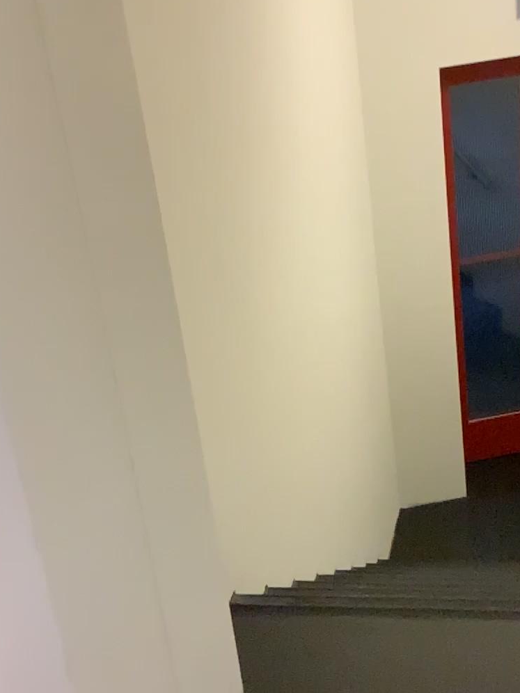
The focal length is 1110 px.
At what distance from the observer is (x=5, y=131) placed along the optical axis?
4.00 feet

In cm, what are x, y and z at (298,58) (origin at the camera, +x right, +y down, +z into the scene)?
(12, -91, 352)

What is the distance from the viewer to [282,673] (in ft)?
6.85

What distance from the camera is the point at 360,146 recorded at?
15.2 ft

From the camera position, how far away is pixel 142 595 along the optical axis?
5.20 ft

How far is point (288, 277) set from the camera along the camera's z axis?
330cm

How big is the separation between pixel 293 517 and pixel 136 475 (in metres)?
1.61

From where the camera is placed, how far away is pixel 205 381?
2.46 meters

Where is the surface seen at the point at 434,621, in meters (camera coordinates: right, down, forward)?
(0.35, 0.55, 2.18)

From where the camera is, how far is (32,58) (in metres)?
1.30

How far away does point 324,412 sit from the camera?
12.5 feet

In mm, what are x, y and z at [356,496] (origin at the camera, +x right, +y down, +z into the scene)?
(363, 567, 4160)

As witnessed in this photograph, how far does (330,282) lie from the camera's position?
3989 millimetres
